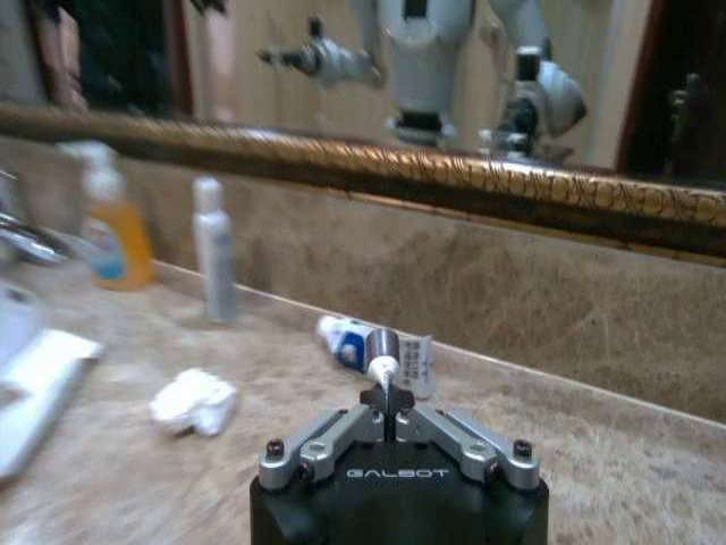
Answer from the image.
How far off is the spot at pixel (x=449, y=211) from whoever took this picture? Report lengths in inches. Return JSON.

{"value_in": 16.0}

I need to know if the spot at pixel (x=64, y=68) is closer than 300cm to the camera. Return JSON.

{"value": true}

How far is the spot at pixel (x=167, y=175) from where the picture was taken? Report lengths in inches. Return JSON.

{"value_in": 21.7}

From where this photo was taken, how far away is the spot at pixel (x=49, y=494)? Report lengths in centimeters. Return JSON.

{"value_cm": 30.3}

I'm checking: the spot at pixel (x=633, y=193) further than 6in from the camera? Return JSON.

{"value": true}

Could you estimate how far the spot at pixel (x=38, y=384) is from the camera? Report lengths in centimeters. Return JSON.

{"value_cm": 37.3}

